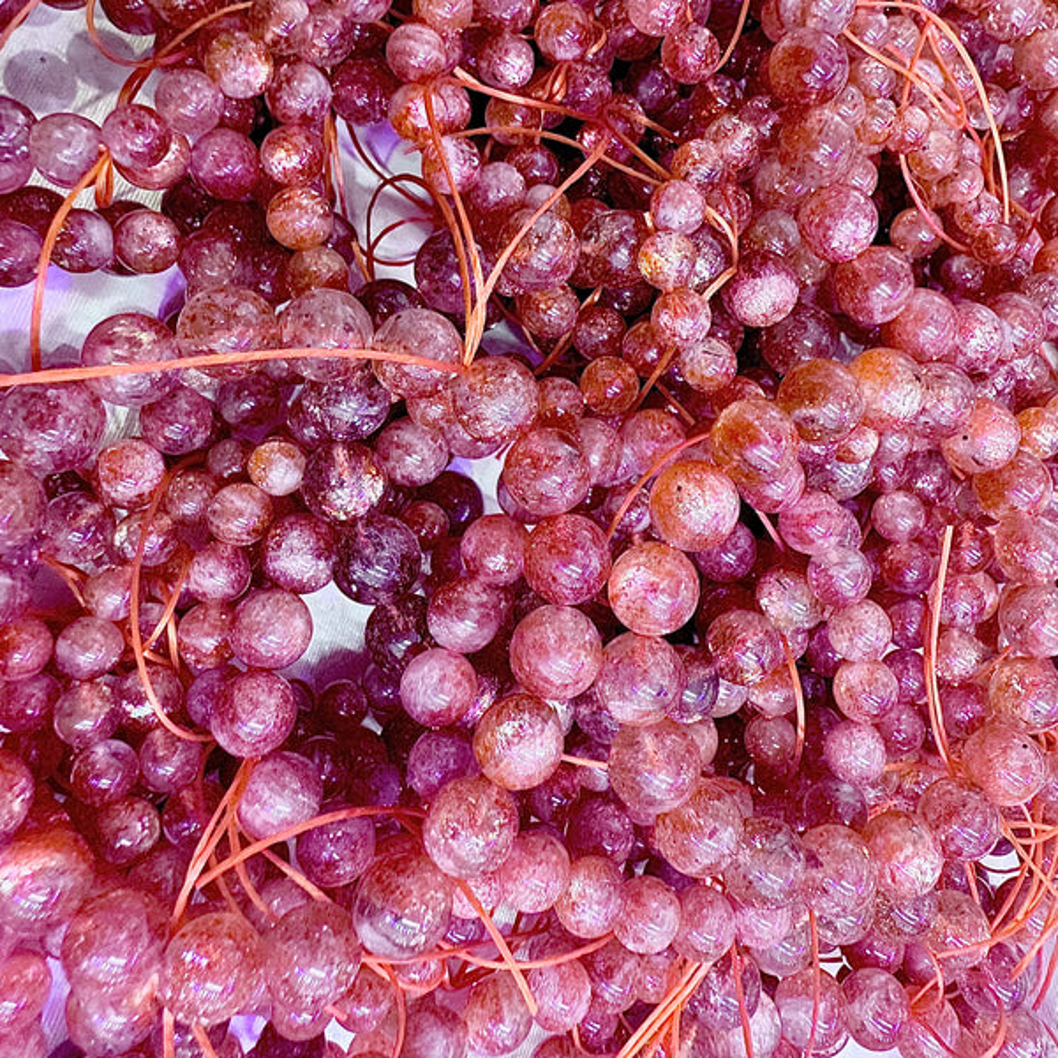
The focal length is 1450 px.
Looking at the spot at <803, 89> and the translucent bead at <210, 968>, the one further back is the spot at <803, 89>.
